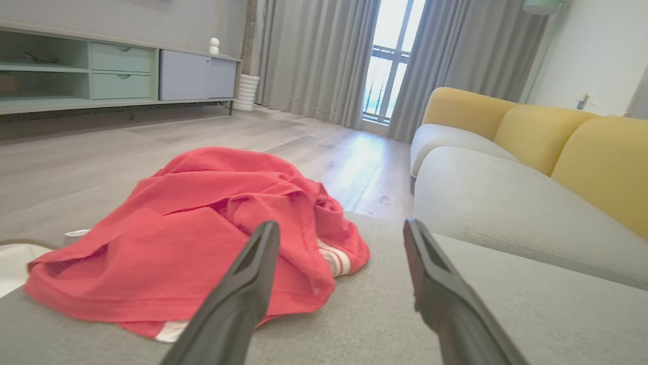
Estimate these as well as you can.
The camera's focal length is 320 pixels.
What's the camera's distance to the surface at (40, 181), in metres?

1.148 metres

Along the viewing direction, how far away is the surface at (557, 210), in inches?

30.1 inches

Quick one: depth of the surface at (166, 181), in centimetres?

31.0 centimetres

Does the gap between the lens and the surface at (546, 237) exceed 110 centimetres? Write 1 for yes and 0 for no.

0

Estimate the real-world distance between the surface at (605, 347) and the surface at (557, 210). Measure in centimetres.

60.1 centimetres

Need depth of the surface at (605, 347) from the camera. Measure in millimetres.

269 millimetres

